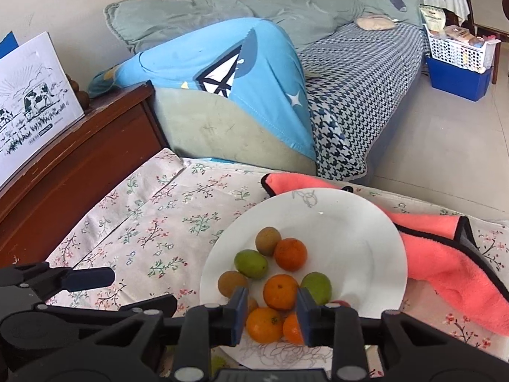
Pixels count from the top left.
grip width for the green fruit at (250,263) (inches): 1.4
estimated depth of the green fruit at (250,263) (inches): 10.3
closer one (the pink towel, the white plate): pink towel
